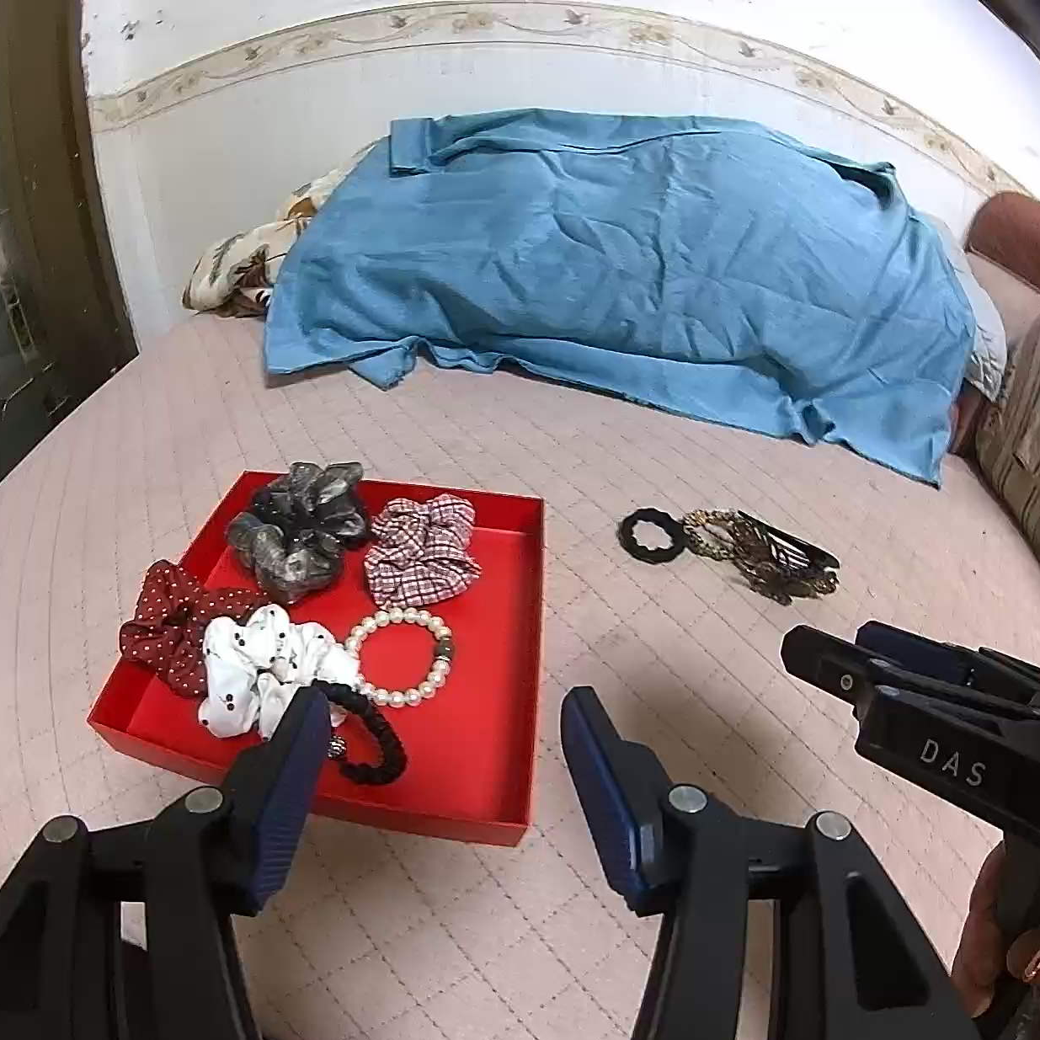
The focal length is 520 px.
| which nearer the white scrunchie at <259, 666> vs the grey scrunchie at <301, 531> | the white scrunchie |
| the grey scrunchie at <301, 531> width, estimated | 9 centimeters |
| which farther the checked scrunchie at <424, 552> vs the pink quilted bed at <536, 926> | the checked scrunchie |
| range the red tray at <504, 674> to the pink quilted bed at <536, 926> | 15 centimeters |
